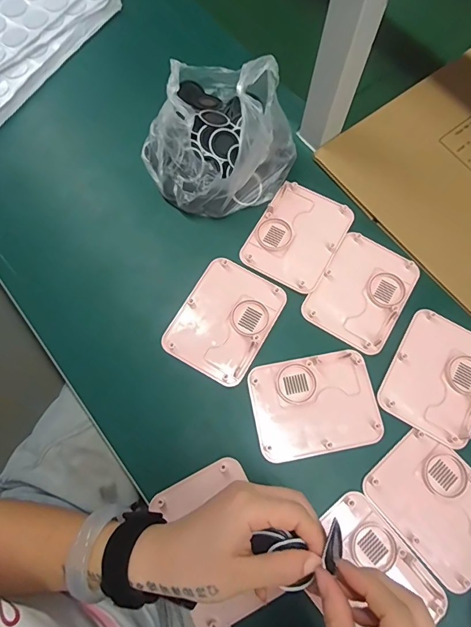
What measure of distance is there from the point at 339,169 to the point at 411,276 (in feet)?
0.524

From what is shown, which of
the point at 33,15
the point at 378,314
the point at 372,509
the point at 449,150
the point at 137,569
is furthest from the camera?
the point at 33,15

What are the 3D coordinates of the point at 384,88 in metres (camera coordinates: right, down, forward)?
(0.205, -0.310, 0.550)

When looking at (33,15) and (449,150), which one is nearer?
(449,150)

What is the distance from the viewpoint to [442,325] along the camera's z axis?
0.435 meters

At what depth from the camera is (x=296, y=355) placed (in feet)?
1.406

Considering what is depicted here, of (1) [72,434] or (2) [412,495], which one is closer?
(2) [412,495]

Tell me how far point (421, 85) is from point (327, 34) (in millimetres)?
220

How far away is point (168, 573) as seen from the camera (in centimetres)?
26.8

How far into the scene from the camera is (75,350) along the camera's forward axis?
0.445 meters

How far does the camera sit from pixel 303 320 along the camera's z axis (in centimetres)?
44.2

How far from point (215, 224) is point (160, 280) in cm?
9.4

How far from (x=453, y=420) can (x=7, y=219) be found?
0.551 meters

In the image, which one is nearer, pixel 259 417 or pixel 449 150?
pixel 259 417

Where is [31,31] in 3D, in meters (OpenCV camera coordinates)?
(-0.281, -0.390, 0.552)

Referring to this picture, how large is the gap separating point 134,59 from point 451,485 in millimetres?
672

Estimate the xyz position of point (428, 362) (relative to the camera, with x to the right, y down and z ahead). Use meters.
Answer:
(0.205, 0.052, 0.425)

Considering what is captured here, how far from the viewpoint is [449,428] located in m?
0.400

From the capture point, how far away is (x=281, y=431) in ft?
1.325

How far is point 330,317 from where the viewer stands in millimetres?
440

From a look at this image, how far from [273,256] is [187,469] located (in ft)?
0.816

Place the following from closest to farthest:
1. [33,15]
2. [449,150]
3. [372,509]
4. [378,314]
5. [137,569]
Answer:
[137,569] < [372,509] < [378,314] < [449,150] < [33,15]

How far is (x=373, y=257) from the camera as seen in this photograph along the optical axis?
46.2 centimetres
